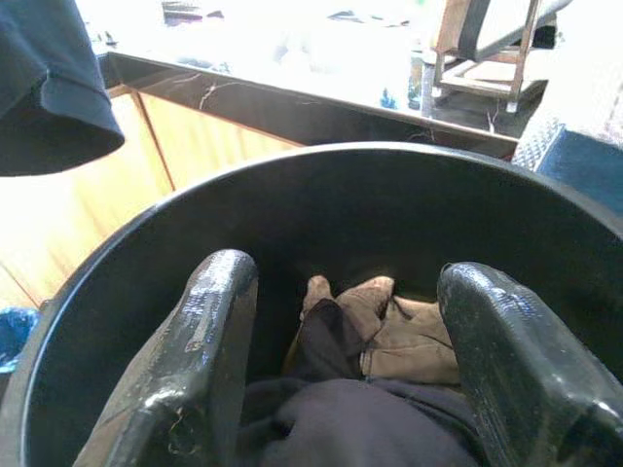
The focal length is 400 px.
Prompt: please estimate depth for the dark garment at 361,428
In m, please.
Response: Looks like 0.162 m.

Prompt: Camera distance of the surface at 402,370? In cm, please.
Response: The camera is 31.0 cm from the surface at 402,370.

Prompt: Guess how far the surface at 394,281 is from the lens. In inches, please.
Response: The camera is 14.6 in from the surface at 394,281.

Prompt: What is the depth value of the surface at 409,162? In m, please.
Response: About 0.295 m from the camera.

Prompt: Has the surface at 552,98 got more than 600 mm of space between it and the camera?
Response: Nope

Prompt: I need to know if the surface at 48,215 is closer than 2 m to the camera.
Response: Yep

